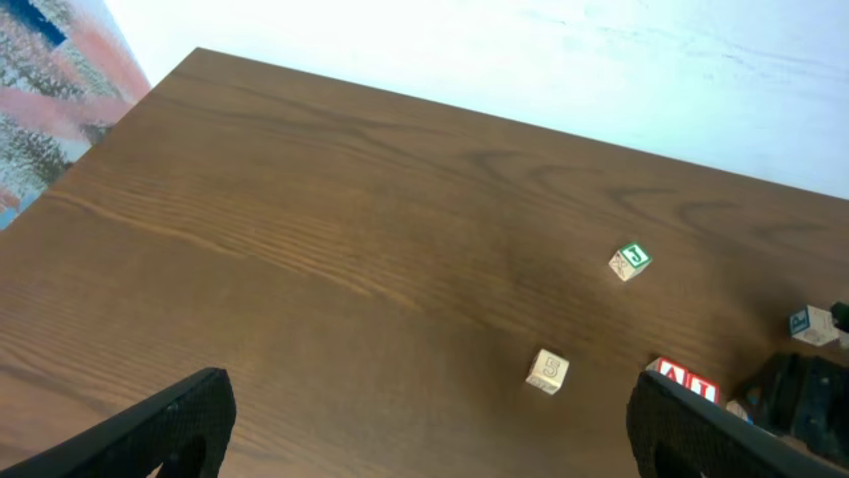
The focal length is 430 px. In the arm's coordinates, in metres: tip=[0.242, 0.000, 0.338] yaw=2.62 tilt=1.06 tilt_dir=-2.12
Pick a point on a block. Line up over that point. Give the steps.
Block: pixel (549, 365)
Spot straight below the gripper: below the image
Error right in the image ≈ 0.143 m
Error up in the image ≈ 0.114 m
Image right, in the arm's axes = (cos(yaw), sin(yaw)) = (cos(2.62), sin(2.62)) = (-0.867, 0.498)
Image up, in the arm's axes = (-sin(yaw), cos(yaw)) = (-0.498, -0.867)
Move = error right × image right + error up × image up = 0.143 × (-0.867, 0.498) + 0.114 × (-0.498, -0.867) = (-0.181, -0.028) m
Target = tip + move = (0.242, 0.000) + (-0.181, -0.028) = (0.061, -0.028) m
Length of the move = √((-0.181)² + (-0.028)²) = 0.183 m
Lined up already (within 0.02 m)? 0.183 ≥ 0.02, so no
